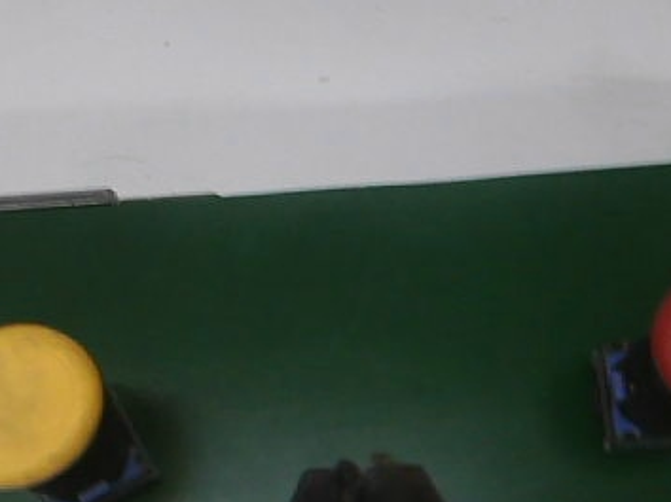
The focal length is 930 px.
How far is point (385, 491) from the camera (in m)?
0.109
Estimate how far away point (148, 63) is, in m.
0.402
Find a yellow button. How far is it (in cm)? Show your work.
Position in the image: (16, 394)
Opposite edges: (15, 324), (15, 487)
Apparent span = 487 - 324 = 163 px
Real span ~ 3.9 cm
Distance from the camera = focal length * real span / apparent span = 930 * 3.9 / 163 = 22.3 cm
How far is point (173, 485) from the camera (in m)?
0.277
